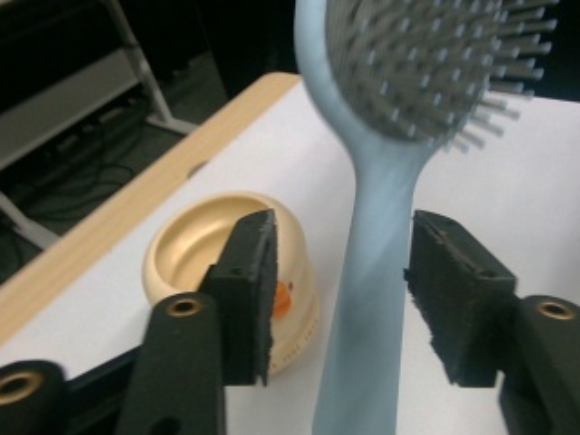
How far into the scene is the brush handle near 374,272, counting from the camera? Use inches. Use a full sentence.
Measured from the camera, the brush handle near 374,272 is 4.9 in away.
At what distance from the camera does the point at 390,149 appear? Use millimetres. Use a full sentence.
From the viewpoint of this photo, the point at 390,149 is 126 mm away.
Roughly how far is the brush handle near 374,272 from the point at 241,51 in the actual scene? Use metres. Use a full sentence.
The brush handle near 374,272 and the point at 241,51 are 1.500 m apart.
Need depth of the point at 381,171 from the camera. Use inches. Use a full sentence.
The point at 381,171 sits 5.0 in from the camera.
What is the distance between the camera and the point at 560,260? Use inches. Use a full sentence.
Relative to the camera, the point at 560,260 sits at a depth of 11.7 in.
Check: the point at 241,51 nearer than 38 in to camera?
No.
